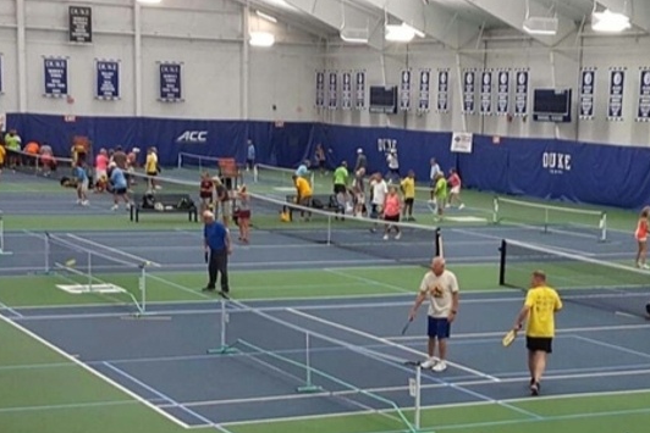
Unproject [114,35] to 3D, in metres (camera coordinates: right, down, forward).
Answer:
(-11.02, -9.47, 70.59)

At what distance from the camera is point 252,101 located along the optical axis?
74.9 meters

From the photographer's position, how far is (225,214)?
41.6 metres

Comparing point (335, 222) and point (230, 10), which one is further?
point (230, 10)

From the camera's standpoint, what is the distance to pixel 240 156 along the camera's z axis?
74997 mm

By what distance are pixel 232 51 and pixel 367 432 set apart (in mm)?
58473

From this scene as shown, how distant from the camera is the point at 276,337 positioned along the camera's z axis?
77.0 feet

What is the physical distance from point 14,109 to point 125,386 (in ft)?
170

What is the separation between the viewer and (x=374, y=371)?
68.3 feet

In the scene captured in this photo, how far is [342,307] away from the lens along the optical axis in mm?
27000

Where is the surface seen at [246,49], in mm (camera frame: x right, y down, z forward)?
(-4326, -9250, 73884)

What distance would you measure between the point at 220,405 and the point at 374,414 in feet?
7.03

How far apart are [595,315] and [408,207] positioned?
19319 mm

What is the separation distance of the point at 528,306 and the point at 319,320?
700cm

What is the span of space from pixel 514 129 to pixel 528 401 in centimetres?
4305

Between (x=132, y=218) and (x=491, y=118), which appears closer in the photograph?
(x=132, y=218)

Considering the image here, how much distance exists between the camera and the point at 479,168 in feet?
204

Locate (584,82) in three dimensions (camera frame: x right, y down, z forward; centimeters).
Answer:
(1106, -573, 5580)

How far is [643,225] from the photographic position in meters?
32.2

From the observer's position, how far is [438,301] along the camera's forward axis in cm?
2014

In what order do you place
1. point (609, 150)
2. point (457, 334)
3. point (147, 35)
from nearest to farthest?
point (457, 334)
point (609, 150)
point (147, 35)

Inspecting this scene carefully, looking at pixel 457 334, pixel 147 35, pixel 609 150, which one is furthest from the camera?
pixel 147 35

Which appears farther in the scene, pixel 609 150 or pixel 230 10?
pixel 230 10
